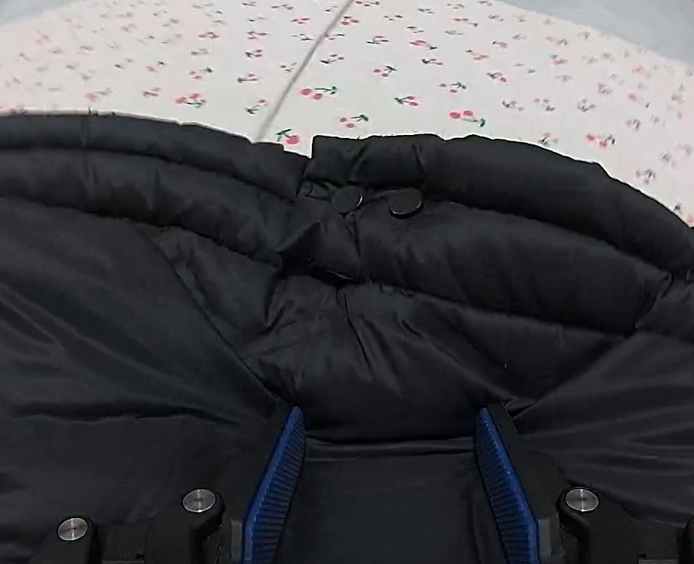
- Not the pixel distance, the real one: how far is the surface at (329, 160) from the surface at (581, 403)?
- 109 mm
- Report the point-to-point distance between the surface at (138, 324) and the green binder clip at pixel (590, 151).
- not found
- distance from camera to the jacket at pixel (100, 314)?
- 120 mm
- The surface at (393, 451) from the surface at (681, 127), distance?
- 370 mm
